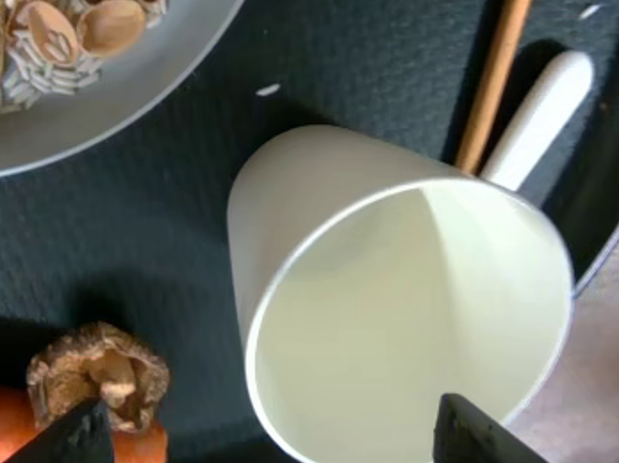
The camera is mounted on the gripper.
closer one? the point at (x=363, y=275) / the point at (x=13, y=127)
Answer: point at (x=13, y=127)
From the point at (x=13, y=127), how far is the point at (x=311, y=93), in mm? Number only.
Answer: 89
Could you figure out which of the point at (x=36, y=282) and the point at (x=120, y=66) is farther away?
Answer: point at (x=36, y=282)
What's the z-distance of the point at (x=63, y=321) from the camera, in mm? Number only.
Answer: 193
